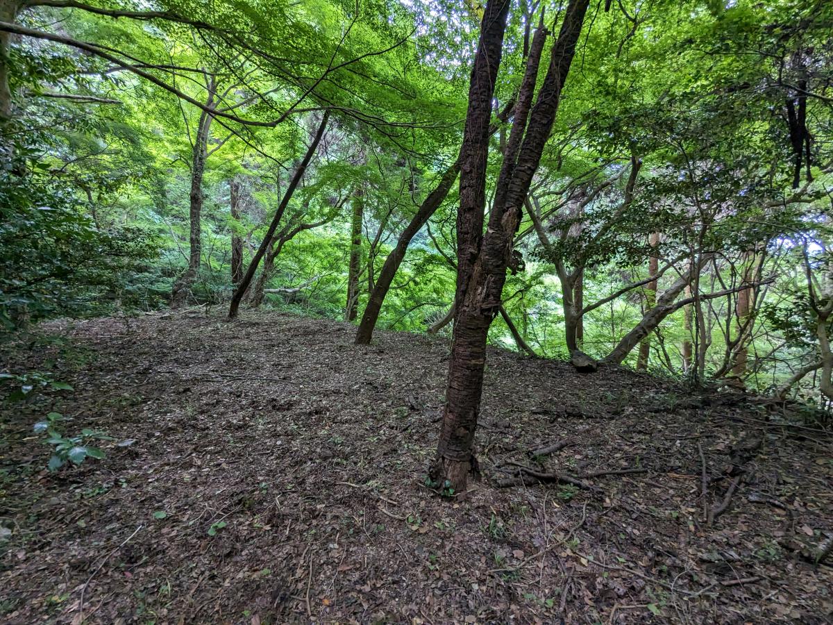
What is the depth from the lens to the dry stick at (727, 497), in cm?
183.3
